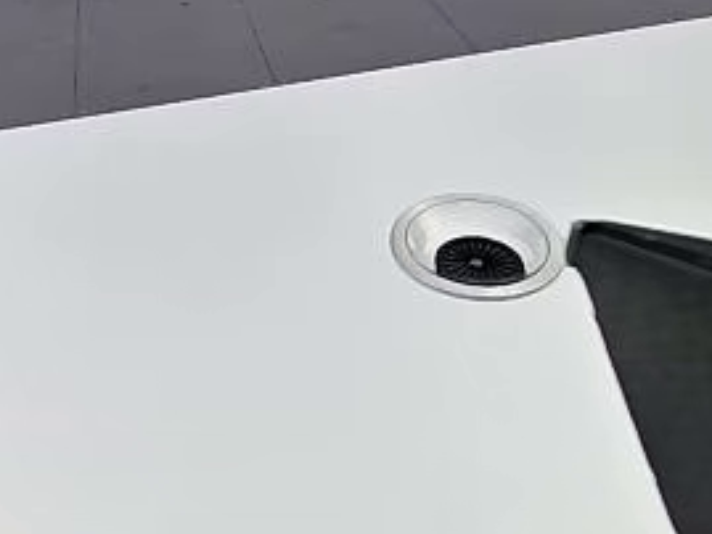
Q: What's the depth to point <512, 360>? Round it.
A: I'd estimate 28 cm.
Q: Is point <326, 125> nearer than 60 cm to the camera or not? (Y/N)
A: Y
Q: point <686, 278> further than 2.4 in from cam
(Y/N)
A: Y
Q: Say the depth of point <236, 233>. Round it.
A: The depth is 34 cm.
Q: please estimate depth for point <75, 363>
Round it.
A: Estimated at 28 cm.
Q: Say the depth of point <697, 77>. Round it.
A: Looks like 43 cm.
